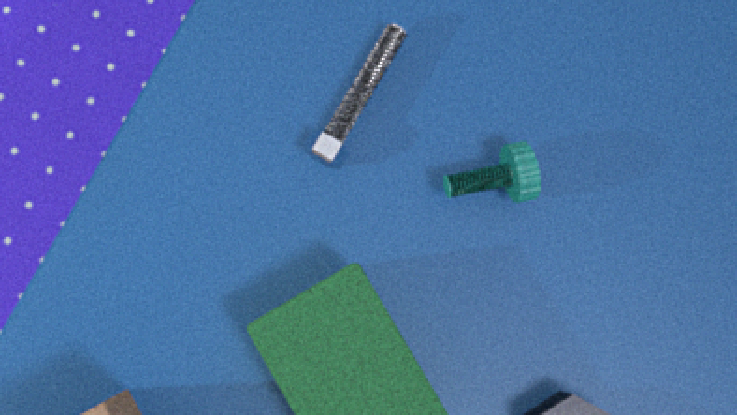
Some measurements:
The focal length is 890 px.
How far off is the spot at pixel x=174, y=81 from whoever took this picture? Maybe 17.2 in.
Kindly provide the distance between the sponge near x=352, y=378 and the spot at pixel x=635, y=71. I get 8.4 in.
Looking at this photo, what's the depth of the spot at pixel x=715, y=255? That's 18.0 in.
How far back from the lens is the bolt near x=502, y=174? 16.9 in or so.
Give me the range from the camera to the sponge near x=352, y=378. Approximately 15.6 in.
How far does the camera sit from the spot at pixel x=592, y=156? Roughly 17.9 in from the viewpoint.
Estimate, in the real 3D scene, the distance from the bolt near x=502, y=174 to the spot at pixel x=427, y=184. That's roughly 1.5 in.
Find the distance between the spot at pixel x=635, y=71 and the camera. Roughly 18.2 in from the viewpoint.
